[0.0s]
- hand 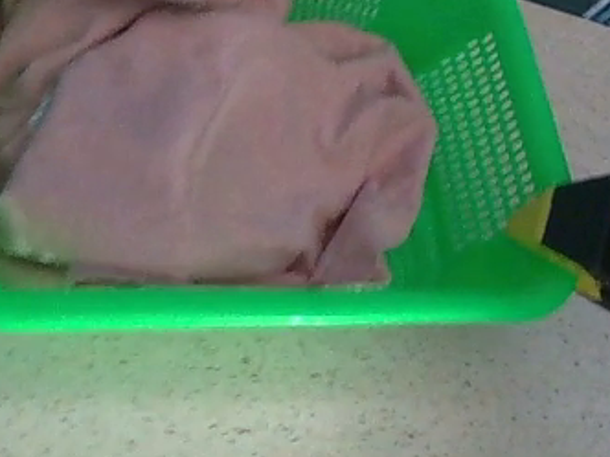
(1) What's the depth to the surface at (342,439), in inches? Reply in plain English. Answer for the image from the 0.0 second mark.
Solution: The depth is 16.2in.
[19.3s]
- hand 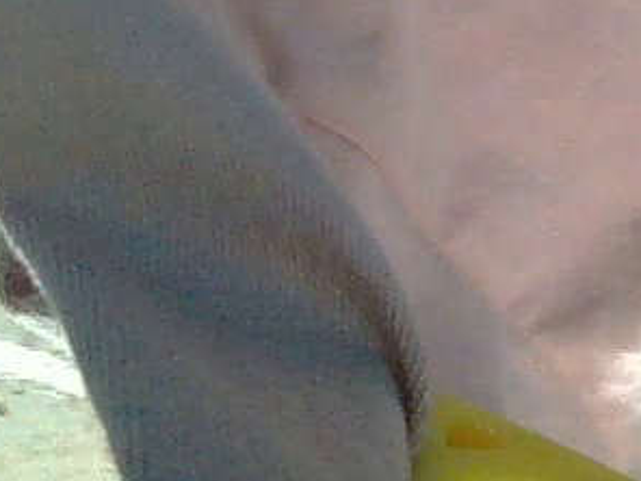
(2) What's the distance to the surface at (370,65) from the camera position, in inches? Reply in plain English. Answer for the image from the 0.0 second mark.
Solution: The depth is 18.7in.
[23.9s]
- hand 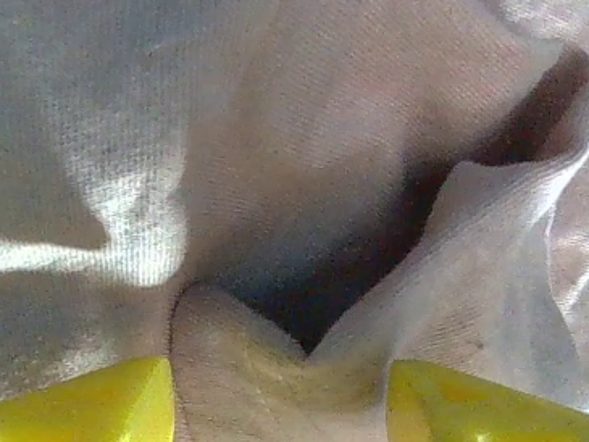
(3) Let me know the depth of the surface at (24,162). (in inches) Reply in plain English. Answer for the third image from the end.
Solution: I'd say 12.7in.
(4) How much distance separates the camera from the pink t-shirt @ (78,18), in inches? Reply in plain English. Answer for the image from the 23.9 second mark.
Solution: Around 3.6in.
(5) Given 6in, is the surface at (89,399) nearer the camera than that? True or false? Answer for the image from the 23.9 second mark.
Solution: true
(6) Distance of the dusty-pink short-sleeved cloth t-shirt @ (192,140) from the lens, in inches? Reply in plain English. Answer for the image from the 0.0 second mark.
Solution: The depth is 13.9in.
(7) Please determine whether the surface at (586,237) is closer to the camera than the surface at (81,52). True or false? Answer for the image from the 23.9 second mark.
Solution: false
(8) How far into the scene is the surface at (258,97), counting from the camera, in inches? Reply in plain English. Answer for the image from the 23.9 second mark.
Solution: I'd say 4.3in.
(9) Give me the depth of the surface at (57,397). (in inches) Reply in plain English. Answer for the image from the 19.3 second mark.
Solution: It's 5.8in away.
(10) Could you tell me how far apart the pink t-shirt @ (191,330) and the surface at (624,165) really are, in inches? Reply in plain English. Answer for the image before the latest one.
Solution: My estimate is 4.5in.
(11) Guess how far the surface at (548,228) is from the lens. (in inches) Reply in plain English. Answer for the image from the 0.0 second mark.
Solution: Looks like 15.6in.
